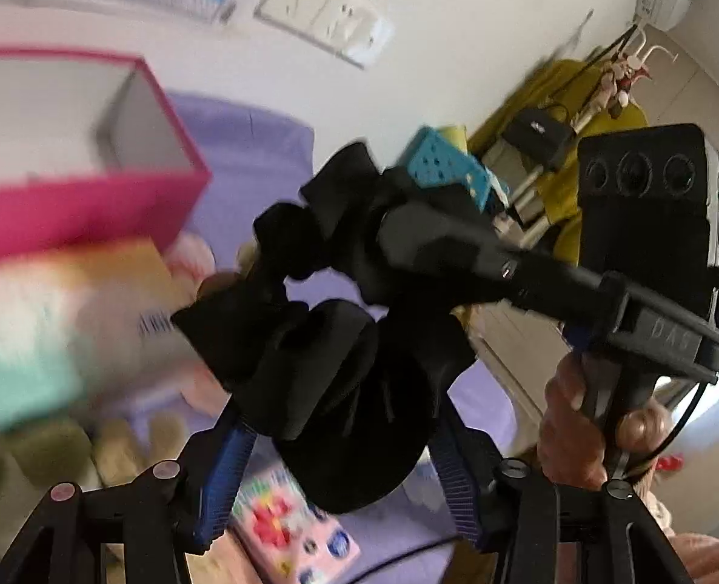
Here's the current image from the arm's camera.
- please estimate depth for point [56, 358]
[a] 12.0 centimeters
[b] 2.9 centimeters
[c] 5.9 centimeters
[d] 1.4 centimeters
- [a] 12.0 centimeters
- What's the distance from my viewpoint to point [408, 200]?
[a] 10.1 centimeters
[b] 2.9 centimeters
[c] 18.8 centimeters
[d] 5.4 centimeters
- [a] 10.1 centimeters
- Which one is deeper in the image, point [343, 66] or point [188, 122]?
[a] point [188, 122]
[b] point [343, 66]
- [b] point [343, 66]
